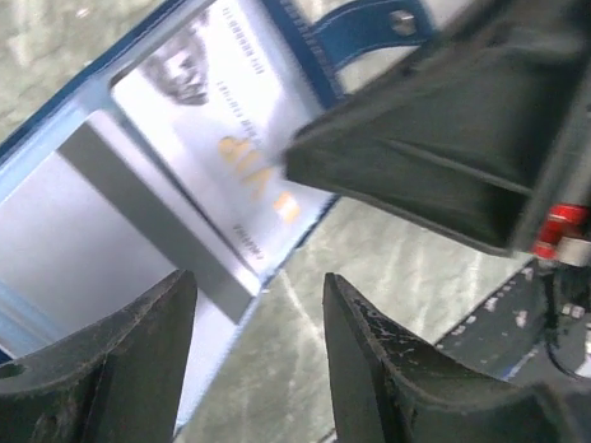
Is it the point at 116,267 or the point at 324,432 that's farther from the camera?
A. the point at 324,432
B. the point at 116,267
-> A.
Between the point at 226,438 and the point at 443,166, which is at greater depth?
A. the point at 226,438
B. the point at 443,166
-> A.
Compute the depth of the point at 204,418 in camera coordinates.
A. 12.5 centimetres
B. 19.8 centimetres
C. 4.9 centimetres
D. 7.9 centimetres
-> B.
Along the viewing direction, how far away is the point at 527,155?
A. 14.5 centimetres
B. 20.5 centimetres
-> A.
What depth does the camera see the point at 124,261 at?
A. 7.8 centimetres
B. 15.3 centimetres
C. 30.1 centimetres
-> B.
